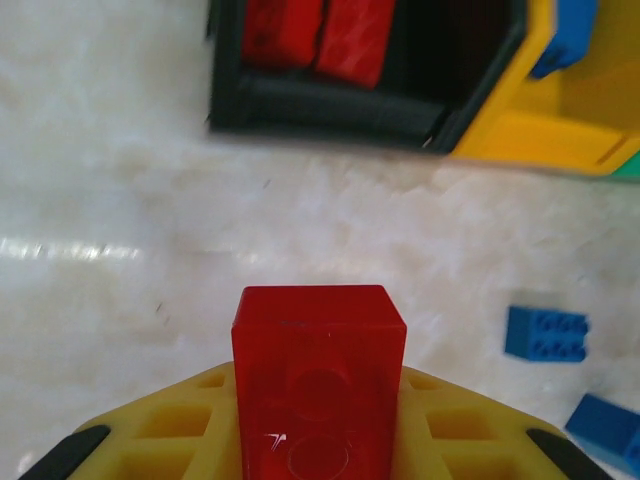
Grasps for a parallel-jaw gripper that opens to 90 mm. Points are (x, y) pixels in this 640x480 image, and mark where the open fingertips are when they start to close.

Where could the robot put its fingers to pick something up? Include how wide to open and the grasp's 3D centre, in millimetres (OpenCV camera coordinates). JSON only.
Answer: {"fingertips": [[534, 373], [543, 290]], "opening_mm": 54, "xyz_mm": [148, 58, 255]}

